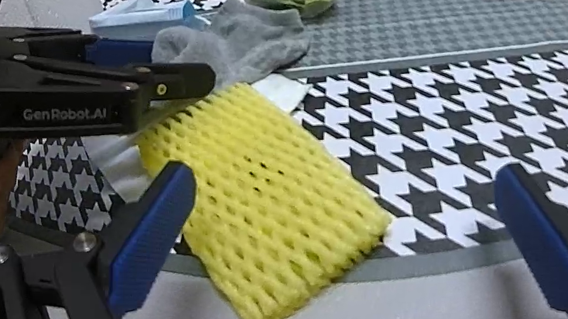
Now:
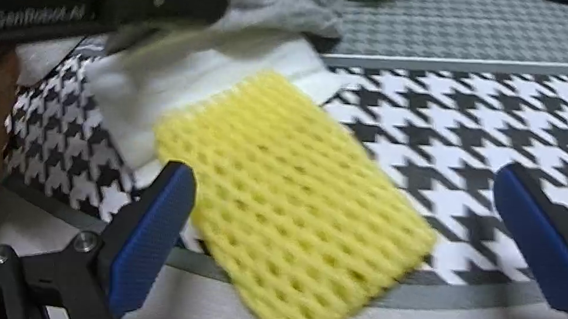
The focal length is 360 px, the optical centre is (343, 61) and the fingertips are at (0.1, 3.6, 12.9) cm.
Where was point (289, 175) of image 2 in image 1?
[254, 171]
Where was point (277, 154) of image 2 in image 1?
[244, 154]
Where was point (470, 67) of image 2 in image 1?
[408, 63]
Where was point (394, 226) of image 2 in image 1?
[347, 209]
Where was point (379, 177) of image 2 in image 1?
[334, 167]
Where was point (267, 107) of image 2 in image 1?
[235, 114]
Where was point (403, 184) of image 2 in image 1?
[350, 172]
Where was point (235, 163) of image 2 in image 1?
[208, 164]
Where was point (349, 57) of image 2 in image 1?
[295, 70]
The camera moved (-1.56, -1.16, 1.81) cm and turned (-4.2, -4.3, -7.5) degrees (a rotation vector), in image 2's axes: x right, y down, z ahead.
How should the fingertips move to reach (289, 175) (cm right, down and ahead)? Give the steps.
Match in image 1: (254, 171)
Lens distortion: small
Corrected for the turn = (254, 171) rotated by (4.2, 4.3, 7.5) degrees = (272, 131)
Disparity in y = 131 - 175 = -44 px
Pixels from centre = 131 - 61 = 70 px
Depth = (focal length * move down - pixels from centre * move ahead) / disparity = (360 * (-1.16) - 70 * 1.81) / (-44) = (-417.6 - 126.7) / (-44) = -544.3 / (-44) = 12.4 cm
Right of the camera: about -2.0 cm
Down from the camera: about 4.1 cm
From the fingertips = (right, down, depth) - fingertips = (-2.0, 4.1, 12.4) - (0.1, 3.6, 12.9) = (-2.1, 0.5, -0.5) cm
Is that point where the fingertips would close? maybe
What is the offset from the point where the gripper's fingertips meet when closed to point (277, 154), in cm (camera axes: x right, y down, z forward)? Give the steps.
Match in image 1: (244, 154)
Lens distortion: small
Corrected for the turn = (244, 154) rotated by (4.2, 4.3, 7.5) degrees = (265, 114)
Disparity in y = 114 - 154 = -40 px
Pixels from centre = 114 - 61 = 53 px
Depth = (focal length * move down - pixels from centre * move ahead) / disparity = (360 * (-1.16) - 53 * 1.81) / (-40) = (-417.6 - 95.93) / (-40) = -513.53 / (-40) = 12.8 cm
Right of the camera = (x - centre x) * depth / focal length = (277 - 343) * 12.8 / 360 = -2.3 cm
Down from the camera = (y - centre y) * depth / focal length = (154 - 61) * 12.8 / 360 = 3.3 cm
From the fingertips = (right, down, depth) - fingertips = (-2.3, 3.3, 12.8) - (0.1, 3.6, 12.9) = (-2.4, -0.3, -0.1) cm
Is that point where the fingertips would close? maybe
